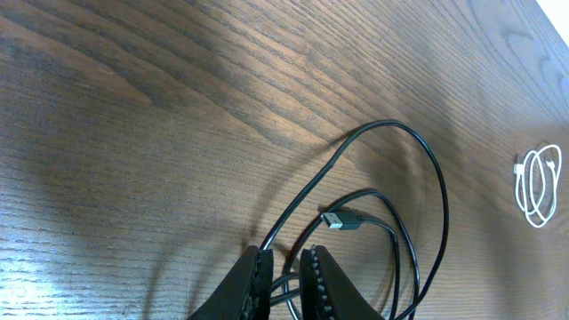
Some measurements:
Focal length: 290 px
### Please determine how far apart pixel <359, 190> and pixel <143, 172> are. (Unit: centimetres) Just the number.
16.9

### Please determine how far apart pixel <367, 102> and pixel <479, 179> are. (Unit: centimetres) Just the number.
22.4

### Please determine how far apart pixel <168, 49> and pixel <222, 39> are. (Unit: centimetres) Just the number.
3.5

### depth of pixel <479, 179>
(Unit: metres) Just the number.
0.367

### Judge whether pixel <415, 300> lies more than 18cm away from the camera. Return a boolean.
true

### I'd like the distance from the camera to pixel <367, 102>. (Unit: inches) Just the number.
9.9

